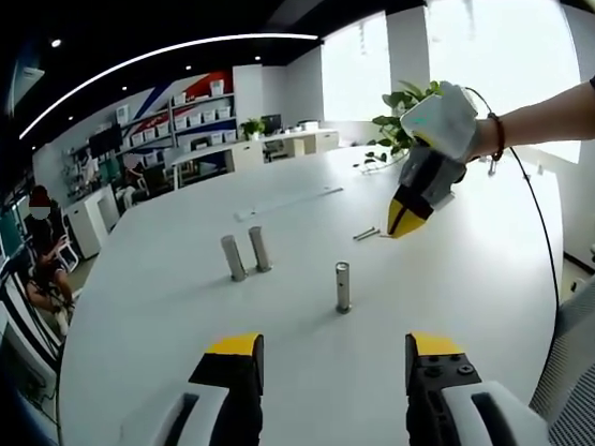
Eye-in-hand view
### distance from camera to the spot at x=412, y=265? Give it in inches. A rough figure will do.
approx. 11 in

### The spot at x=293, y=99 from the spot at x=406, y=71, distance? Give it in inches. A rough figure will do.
approx. 130 in

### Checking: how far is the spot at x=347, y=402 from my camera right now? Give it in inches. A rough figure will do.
approx. 6 in

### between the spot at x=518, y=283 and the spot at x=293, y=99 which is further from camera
the spot at x=293, y=99

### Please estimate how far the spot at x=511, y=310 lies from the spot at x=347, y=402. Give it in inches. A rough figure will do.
approx. 9 in

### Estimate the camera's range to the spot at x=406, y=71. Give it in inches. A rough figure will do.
approx. 82 in

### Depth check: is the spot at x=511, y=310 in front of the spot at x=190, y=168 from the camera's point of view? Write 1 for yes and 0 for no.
1

